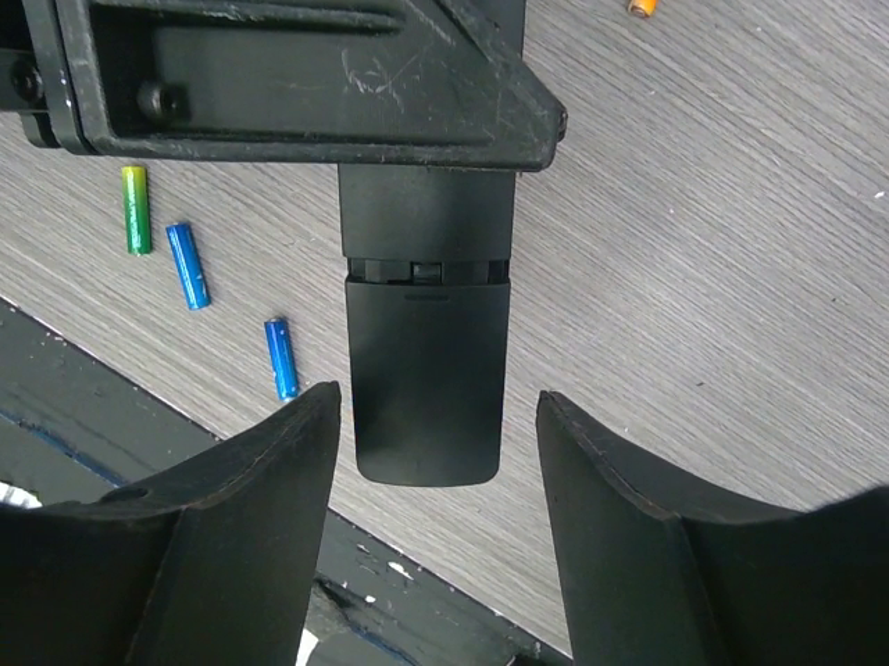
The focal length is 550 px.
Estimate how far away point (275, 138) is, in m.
0.100
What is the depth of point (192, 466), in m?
0.088
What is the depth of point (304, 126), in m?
0.101
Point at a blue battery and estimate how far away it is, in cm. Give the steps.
Location: (181, 236)
Edges: (176, 224), (201, 309)
Size in pixels = √((201 − 176)² + (309 − 224)²) = 89 px
Actual size ≈ 4.3 cm
Depth = focal length × actual size / size in pixels = 550 × 4.3 / 89 = 26.6 cm
